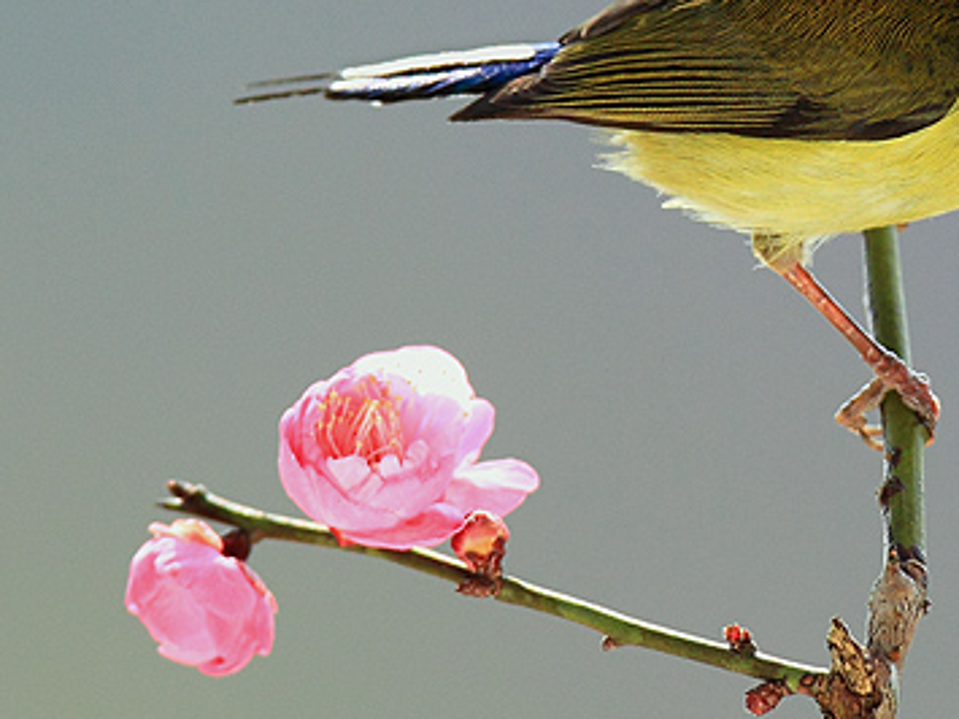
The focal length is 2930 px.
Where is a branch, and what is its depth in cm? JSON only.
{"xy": [520, 593], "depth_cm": 22.7}
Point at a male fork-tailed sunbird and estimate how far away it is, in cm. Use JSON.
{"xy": [865, 52], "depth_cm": 26.8}
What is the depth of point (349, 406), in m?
0.23
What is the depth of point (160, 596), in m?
0.23
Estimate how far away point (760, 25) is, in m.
0.27
